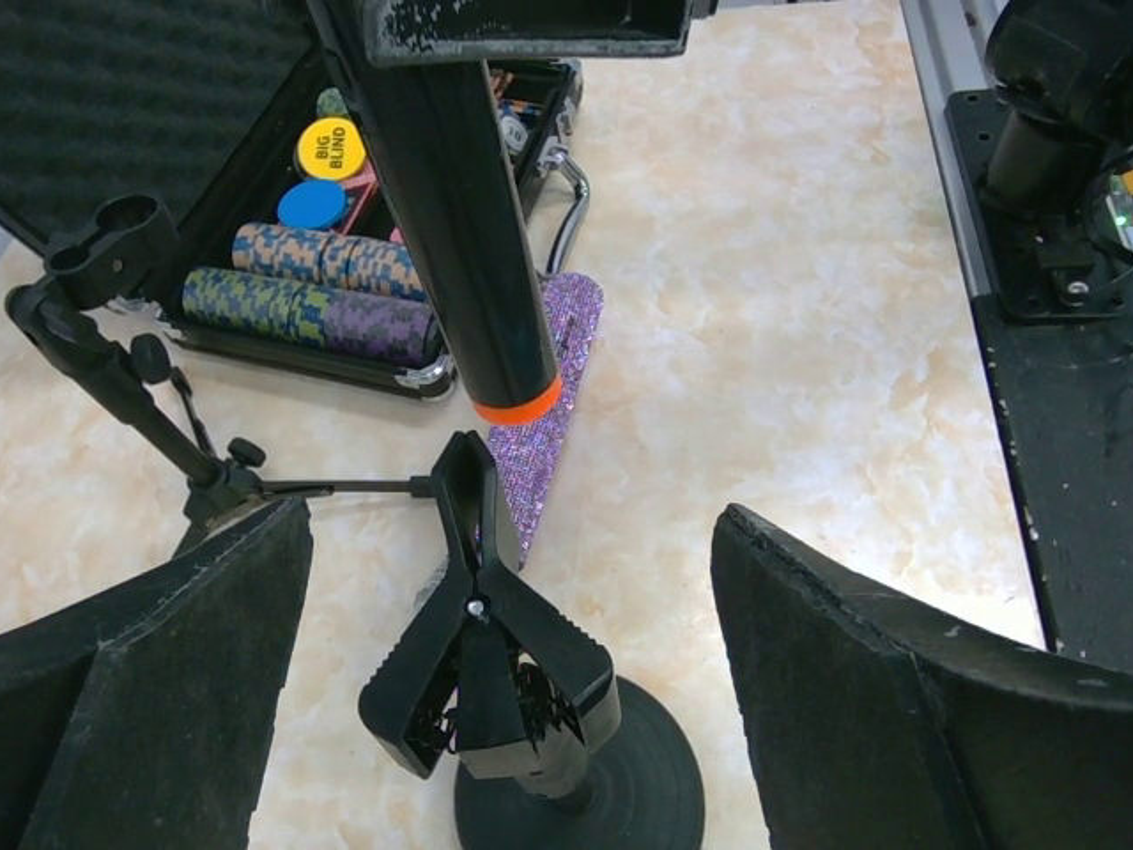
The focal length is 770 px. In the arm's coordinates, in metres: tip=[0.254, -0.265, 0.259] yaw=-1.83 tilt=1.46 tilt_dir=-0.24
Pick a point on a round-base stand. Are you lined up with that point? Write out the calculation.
Round-base stand: pixel (643, 813)
Going straight down, the gripper lands at: (522, 566)
Gap right in the picture ≈ 0.014 m
Gap up in the picture ≈ -0.024 m
Picture right, in the arm's axes = (cos(yaw), sin(yaw)) = (cos(-1.83), sin(-1.83)) = (-0.256, -0.967)
Picture up, in the arm's axes = (-sin(yaw), cos(yaw)) = (0.967, -0.256)
Move = gap right · picture right + gap up · picture up = 0.014 · (-0.256, -0.967) + (-0.024) · (0.967, -0.256) = (-0.027, -0.007) m
Target = tip + move = (0.254, -0.265) + (-0.027, -0.007) = (0.227, -0.272) m
Distance to move = √((-0.027)² + (-0.007)²) = 0.028 m
Lined up (within 0.02 m)? 0.028 ≥ 0.02, so no
